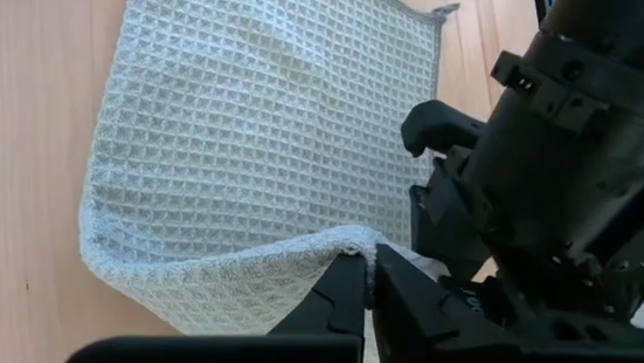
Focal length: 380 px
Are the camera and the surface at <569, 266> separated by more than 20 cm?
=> No.
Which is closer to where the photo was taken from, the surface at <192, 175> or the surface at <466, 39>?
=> The surface at <192, 175>.
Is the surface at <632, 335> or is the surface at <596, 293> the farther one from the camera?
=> The surface at <596, 293>.
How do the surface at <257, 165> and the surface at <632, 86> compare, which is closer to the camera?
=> The surface at <632, 86>.
